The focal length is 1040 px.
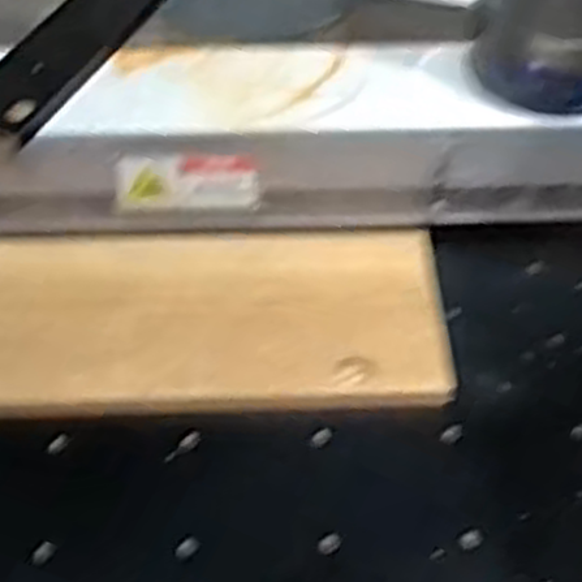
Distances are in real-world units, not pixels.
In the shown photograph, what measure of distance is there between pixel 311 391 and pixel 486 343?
0.126m

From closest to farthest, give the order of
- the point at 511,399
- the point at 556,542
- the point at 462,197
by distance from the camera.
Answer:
the point at 556,542, the point at 511,399, the point at 462,197

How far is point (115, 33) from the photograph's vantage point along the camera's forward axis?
79.1cm

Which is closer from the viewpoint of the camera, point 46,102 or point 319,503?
point 319,503

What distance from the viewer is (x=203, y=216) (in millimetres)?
756

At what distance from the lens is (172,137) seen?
692 mm

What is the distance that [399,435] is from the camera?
661 mm

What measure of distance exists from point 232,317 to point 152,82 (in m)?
0.175

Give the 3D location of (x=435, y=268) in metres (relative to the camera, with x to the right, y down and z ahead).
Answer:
(0.104, -0.016, 0.751)

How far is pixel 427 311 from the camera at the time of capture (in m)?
0.715

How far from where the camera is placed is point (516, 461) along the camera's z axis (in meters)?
0.649

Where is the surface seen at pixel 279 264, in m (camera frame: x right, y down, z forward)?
(-0.009, -0.018, 0.748)

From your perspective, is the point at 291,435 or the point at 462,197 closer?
the point at 291,435

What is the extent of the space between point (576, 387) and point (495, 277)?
107 millimetres

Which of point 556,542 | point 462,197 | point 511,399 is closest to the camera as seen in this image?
point 556,542

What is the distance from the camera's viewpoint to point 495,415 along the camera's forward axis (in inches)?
26.38

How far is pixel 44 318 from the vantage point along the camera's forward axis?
0.713 metres

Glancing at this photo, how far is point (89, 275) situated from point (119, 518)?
19.2 centimetres

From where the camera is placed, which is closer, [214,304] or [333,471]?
[333,471]

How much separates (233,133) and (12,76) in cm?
16.8

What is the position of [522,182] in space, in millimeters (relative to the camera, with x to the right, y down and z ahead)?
(162, -75, 734)

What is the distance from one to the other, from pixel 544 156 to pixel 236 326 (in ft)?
0.791

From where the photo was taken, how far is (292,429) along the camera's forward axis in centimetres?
66.5
